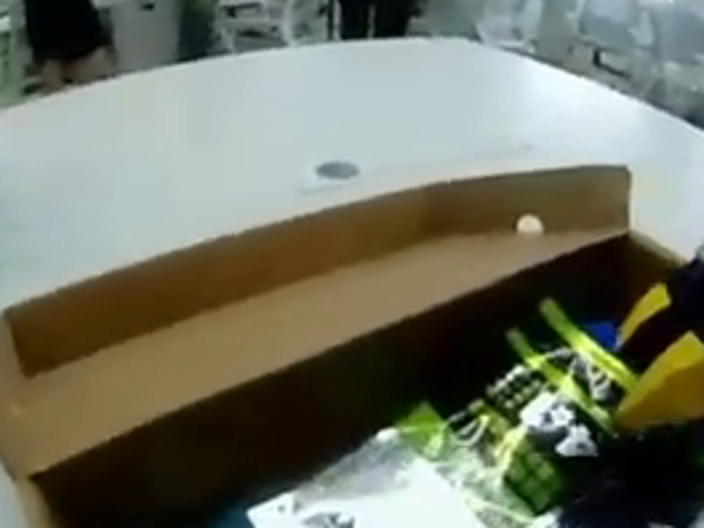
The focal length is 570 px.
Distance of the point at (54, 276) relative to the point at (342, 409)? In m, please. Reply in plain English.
As the crow flies, the point at (342, 409) to the point at (54, 276) is 0.286 m.

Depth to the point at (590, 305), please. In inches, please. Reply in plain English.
The depth of the point at (590, 305) is 10.7 in.

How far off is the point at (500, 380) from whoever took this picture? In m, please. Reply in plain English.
Looking through the camera, the point at (500, 380) is about 0.220 m away.

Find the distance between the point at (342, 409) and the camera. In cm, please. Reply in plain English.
The estimated depth of the point at (342, 409) from the camera is 19.9 cm.

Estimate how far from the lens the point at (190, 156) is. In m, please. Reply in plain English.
Seen from the camera, the point at (190, 156) lies at a depth of 0.566 m.

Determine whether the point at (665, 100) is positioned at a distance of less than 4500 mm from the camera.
yes

